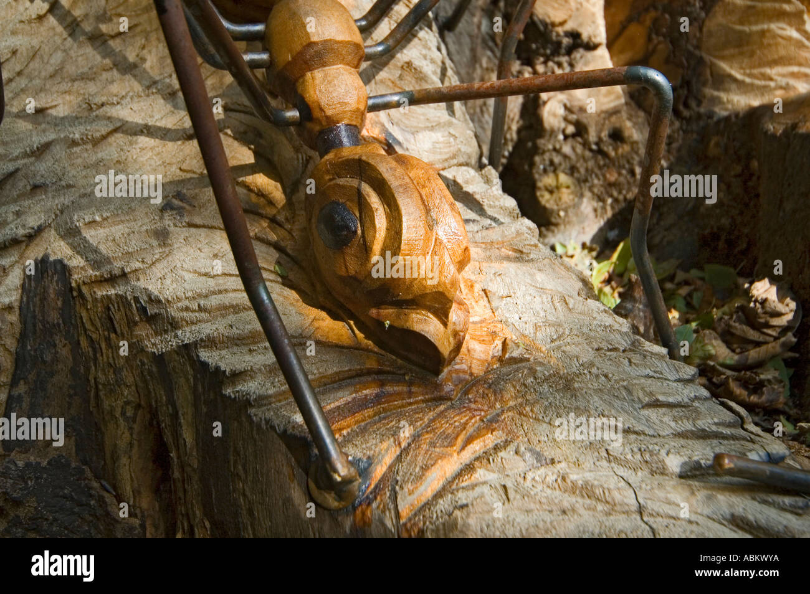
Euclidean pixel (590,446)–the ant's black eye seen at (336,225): 269 millimeters
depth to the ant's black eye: 953 millimeters
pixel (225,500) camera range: 953 millimeters
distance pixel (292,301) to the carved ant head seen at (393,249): 122 millimeters
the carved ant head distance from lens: 923 millimeters
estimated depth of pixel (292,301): 999 millimeters
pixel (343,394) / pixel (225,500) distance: 135 millimeters
